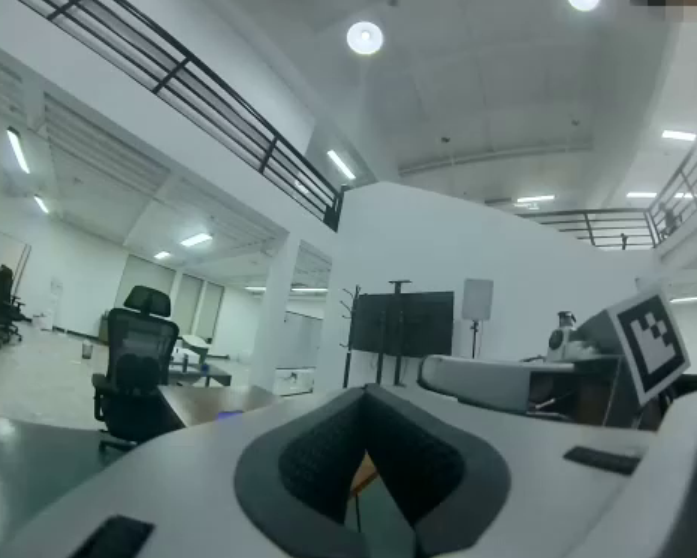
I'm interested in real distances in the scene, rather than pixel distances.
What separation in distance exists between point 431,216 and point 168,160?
300.3 cm

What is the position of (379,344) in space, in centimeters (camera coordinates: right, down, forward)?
(32.3, 70.8, 234.6)

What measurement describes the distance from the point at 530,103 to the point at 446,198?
12.349 feet

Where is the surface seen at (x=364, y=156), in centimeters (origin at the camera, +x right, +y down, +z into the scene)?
(31.6, -269.3, 457.8)

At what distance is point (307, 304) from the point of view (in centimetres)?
637.0

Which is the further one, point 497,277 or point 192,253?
point 192,253

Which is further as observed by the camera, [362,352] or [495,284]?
[362,352]

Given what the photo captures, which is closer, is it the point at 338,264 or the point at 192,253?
the point at 338,264

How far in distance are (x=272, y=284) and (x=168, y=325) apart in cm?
135.3

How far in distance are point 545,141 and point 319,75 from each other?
5630 millimetres

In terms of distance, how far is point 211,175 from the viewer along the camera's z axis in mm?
1892

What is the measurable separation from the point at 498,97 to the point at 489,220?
11.775 ft

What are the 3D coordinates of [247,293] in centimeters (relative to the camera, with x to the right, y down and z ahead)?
(-286.2, 42.2, 615.7)

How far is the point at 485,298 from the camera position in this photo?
1.85 metres

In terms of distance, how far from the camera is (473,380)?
124 mm

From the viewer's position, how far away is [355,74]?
348.7 centimetres

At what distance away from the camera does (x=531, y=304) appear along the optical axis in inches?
76.11

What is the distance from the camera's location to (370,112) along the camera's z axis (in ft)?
14.52

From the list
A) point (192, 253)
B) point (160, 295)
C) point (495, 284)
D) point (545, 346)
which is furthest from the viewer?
point (192, 253)

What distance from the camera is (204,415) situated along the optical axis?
71.7cm

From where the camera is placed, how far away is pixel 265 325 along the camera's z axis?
2523mm

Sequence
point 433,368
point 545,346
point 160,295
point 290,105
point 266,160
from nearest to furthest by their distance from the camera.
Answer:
point 433,368 < point 160,295 < point 545,346 < point 266,160 < point 290,105

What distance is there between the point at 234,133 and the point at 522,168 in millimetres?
7013
